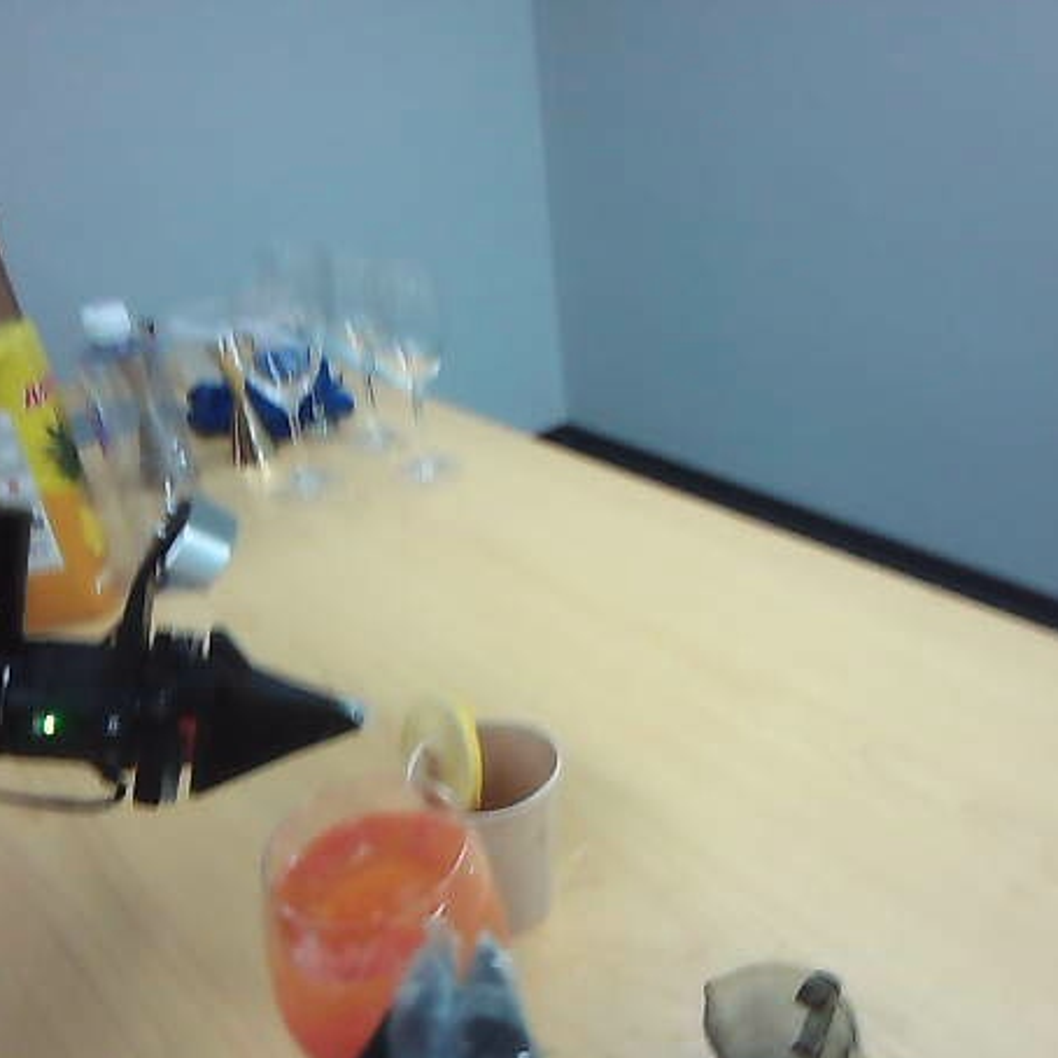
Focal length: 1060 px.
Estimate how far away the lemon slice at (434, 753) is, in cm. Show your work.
Physical span ≈ 4.0 cm
Edge pixels: (406, 753), (481, 753)
Span in pixels = 481 − 406 = 75 px
Distance = focal length × physical span / span in pixels = 1060 × 4.0 / 75 = 56.5 cm
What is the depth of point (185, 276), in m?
2.15
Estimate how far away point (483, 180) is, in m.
2.53
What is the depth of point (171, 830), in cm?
63.2
